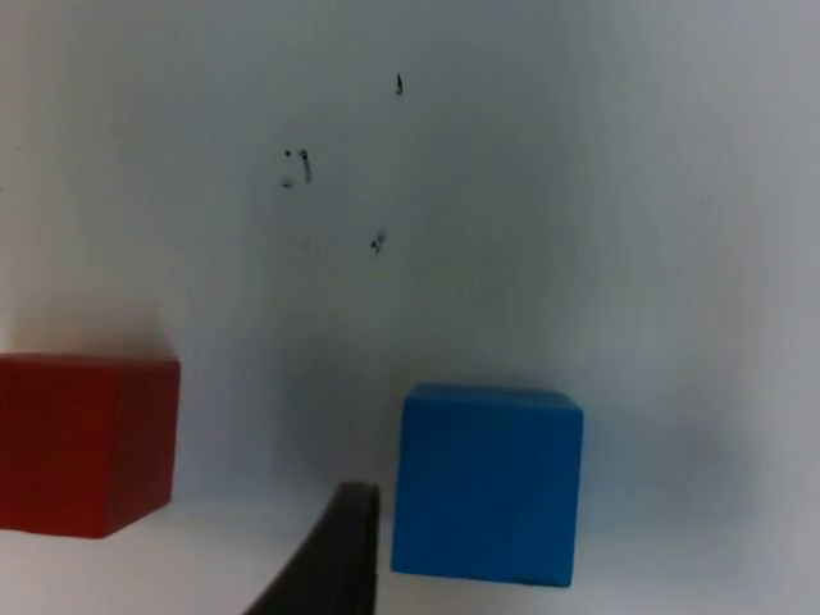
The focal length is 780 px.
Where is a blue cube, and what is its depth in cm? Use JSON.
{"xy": [491, 455], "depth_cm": 21.7}
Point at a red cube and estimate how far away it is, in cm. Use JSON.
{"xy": [86, 423], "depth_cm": 22.7}
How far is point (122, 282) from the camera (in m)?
0.279
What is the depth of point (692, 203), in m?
0.265
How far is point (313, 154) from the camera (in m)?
0.275
